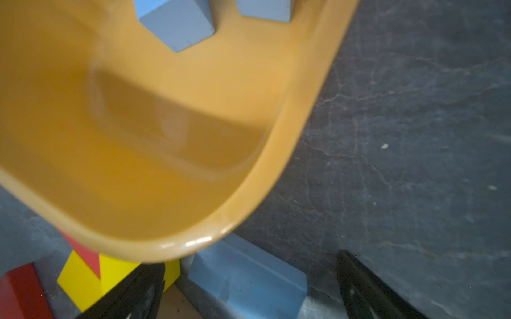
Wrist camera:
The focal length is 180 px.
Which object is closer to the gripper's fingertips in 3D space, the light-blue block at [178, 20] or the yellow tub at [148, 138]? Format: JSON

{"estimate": "yellow tub"}

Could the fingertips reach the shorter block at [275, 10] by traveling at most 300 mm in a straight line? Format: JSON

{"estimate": true}

